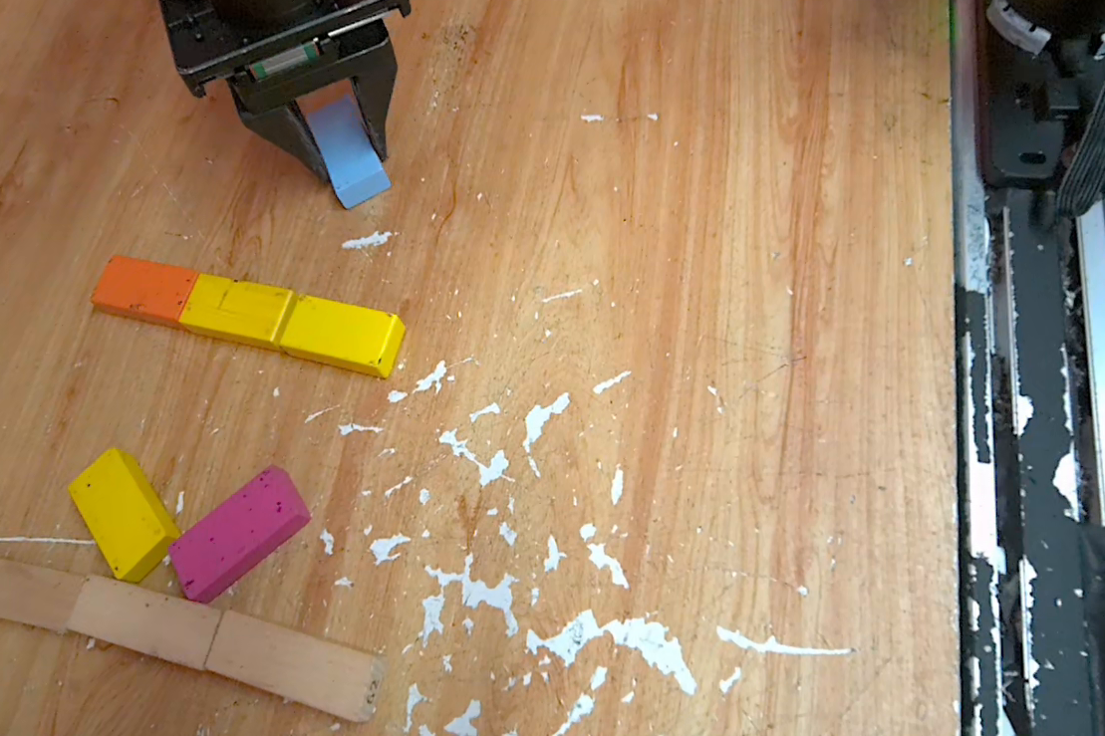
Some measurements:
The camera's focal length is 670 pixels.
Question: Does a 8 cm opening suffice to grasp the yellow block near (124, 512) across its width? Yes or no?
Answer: Yes

